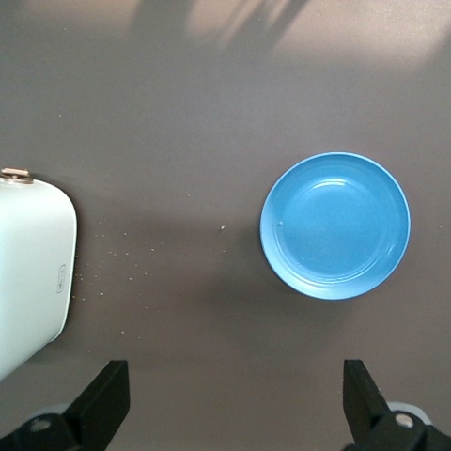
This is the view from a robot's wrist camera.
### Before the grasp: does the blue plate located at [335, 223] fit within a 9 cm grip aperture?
No

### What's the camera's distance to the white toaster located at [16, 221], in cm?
36.6

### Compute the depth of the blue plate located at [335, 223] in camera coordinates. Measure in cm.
49.7

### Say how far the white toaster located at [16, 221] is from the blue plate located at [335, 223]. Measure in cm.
37.4

